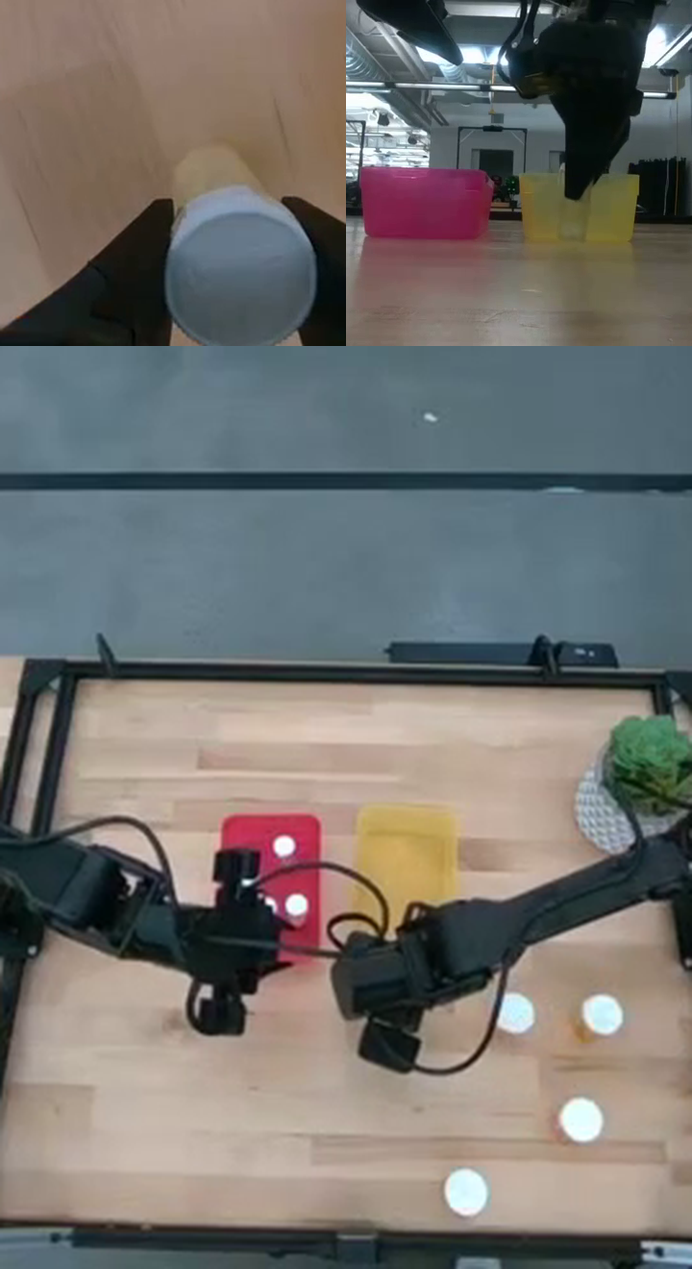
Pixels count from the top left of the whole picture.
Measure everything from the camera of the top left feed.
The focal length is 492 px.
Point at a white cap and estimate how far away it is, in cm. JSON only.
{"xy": [242, 275], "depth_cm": 8.0}
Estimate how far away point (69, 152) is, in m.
0.144
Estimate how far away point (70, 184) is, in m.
0.145
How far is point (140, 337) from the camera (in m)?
0.067
